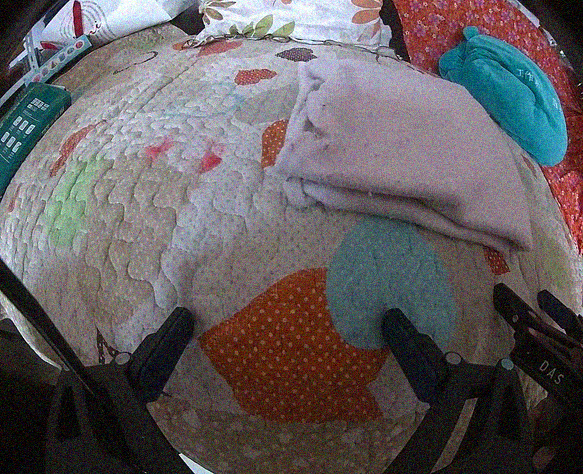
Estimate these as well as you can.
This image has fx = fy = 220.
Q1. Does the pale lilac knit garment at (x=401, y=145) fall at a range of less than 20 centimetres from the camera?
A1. Yes.

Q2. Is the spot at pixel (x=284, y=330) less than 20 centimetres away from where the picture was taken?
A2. Yes.

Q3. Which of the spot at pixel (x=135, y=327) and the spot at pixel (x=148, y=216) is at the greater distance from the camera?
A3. The spot at pixel (x=148, y=216).

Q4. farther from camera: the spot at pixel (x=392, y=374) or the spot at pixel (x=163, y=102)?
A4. The spot at pixel (x=163, y=102).

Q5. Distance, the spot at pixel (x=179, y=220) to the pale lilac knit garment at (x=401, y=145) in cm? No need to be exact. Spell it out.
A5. Fourteen centimetres.

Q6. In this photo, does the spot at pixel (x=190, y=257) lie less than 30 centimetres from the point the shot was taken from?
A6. Yes.

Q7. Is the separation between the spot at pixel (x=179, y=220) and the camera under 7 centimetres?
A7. No.

